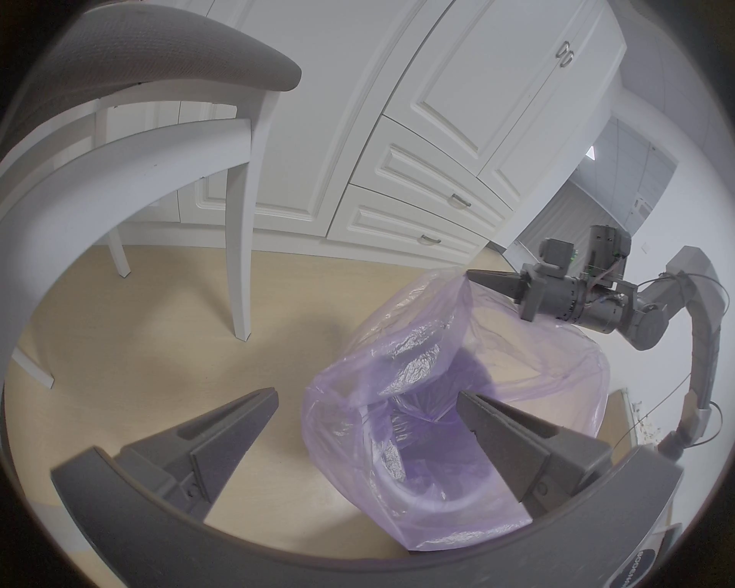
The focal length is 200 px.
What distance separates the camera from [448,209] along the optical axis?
641 millimetres

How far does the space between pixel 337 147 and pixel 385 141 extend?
116mm

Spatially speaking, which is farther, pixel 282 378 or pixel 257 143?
pixel 282 378

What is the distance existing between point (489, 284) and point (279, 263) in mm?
528

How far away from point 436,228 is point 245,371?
2.404ft

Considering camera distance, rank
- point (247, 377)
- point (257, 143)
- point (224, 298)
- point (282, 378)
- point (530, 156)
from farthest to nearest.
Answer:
point (530, 156) → point (224, 298) → point (282, 378) → point (247, 377) → point (257, 143)

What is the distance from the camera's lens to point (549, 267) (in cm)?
18.2

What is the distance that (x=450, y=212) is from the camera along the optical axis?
655 mm

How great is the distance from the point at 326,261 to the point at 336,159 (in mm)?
322

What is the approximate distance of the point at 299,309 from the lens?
1.590ft

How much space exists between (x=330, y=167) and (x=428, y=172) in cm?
28.1

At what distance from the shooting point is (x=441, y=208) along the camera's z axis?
62.9 centimetres

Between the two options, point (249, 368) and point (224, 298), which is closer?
point (249, 368)

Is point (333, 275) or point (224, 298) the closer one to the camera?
point (224, 298)

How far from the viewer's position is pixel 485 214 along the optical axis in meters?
0.718

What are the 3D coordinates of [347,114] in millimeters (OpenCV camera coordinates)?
(-42, -376, 325)

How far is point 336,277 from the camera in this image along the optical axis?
2.029 feet

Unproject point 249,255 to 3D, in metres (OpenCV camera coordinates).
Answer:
(-0.156, -0.051, 0.236)

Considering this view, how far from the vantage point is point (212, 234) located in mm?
434

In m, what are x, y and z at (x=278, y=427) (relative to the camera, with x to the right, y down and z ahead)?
(-0.161, 0.238, 0.298)

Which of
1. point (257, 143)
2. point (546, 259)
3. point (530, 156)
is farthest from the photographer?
point (530, 156)

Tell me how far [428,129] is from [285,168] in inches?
14.14

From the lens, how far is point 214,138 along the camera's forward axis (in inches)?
3.54
